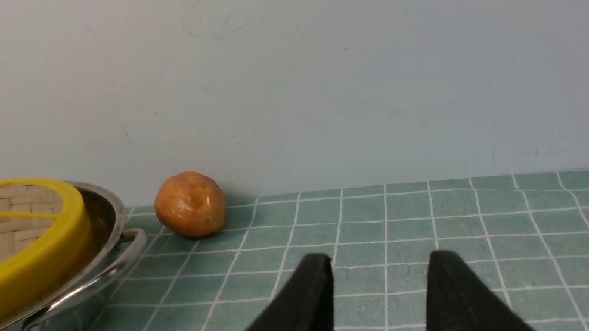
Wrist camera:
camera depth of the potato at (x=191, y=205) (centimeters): 52.9
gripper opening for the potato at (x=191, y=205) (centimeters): 7.2
